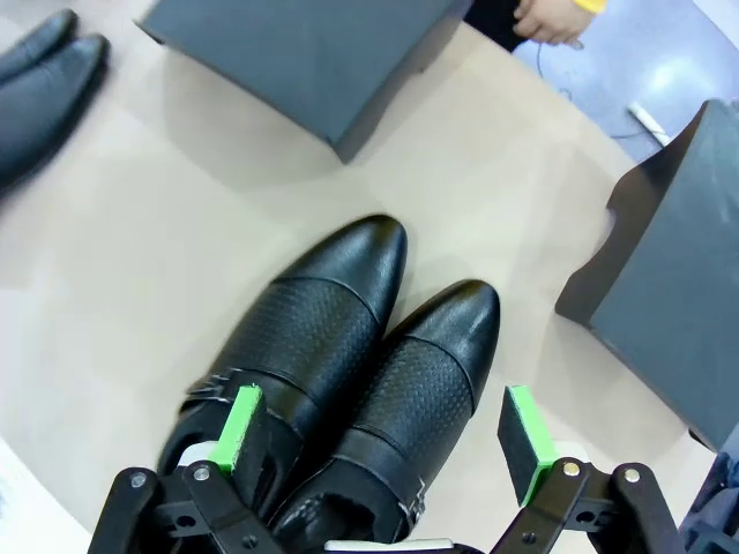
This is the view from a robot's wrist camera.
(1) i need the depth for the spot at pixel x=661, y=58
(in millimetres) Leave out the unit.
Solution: 1563
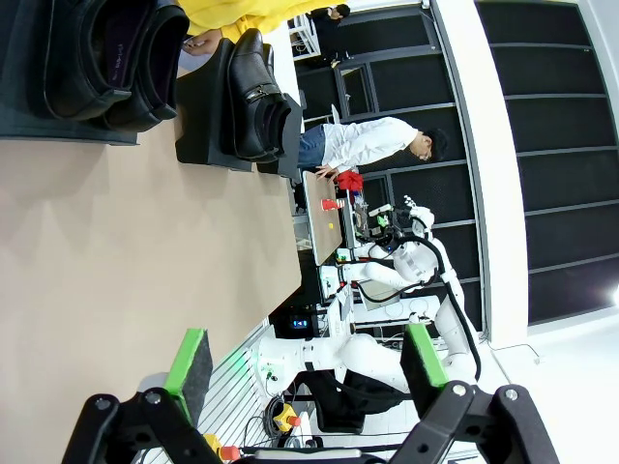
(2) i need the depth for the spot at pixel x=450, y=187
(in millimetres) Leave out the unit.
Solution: 4634
